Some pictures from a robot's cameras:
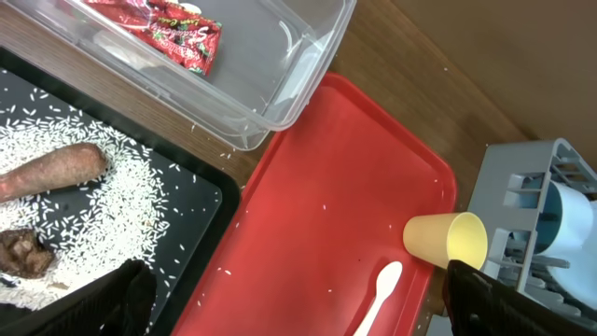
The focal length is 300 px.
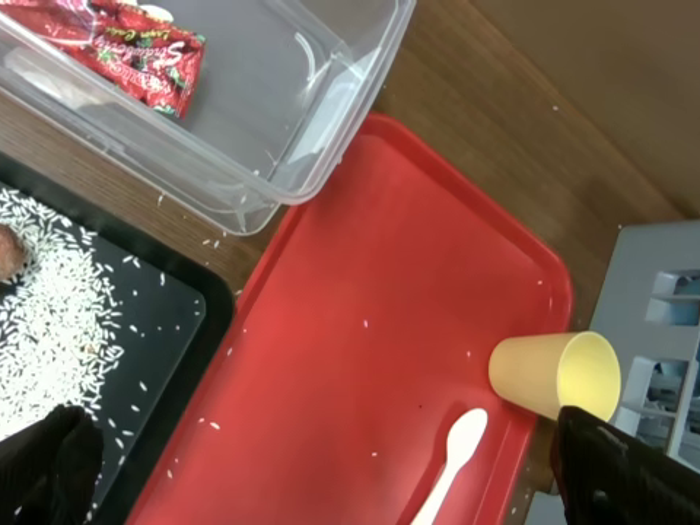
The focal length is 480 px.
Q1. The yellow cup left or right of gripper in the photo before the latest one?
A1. right

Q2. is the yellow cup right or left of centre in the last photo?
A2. right

